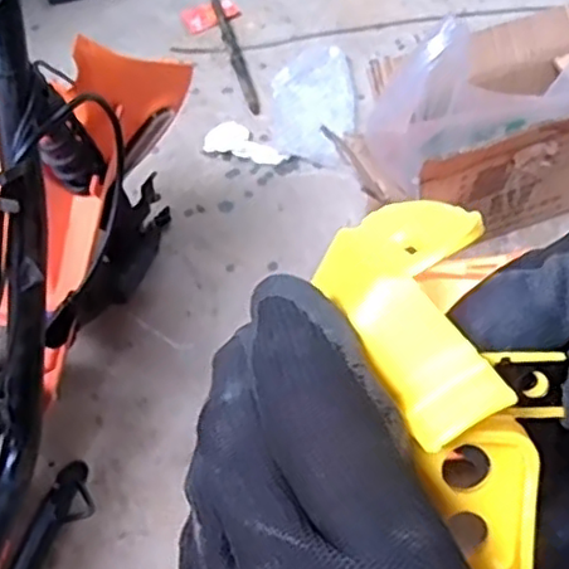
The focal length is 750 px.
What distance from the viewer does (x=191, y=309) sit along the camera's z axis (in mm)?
904

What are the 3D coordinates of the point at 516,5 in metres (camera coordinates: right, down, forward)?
(0.383, -0.460, 1.211)

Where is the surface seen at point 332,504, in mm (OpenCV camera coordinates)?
(9, 41, 141)

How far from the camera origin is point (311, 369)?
152 millimetres

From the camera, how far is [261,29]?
1227 mm

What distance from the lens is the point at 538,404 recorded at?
16.5 centimetres

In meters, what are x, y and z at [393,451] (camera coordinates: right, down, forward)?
(0.021, 0.033, 0.147)

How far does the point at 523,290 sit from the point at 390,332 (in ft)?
0.113

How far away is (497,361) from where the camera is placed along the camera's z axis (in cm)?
16.4

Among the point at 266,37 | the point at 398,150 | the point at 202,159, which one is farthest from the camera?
the point at 266,37

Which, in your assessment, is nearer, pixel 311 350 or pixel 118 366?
pixel 311 350

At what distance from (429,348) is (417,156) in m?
0.635

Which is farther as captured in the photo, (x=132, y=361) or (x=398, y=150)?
(x=132, y=361)

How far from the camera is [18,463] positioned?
0.661m

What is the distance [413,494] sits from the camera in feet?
0.473

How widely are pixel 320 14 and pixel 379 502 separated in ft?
3.904

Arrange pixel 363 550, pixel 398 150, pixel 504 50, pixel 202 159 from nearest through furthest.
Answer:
pixel 363 550
pixel 398 150
pixel 504 50
pixel 202 159

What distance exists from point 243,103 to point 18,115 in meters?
0.557

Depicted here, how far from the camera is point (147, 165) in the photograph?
1.049 meters

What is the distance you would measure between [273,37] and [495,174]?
1.786 ft

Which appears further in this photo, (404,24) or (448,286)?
(404,24)

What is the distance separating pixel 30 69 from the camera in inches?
23.20

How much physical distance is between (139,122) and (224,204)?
0.263 metres
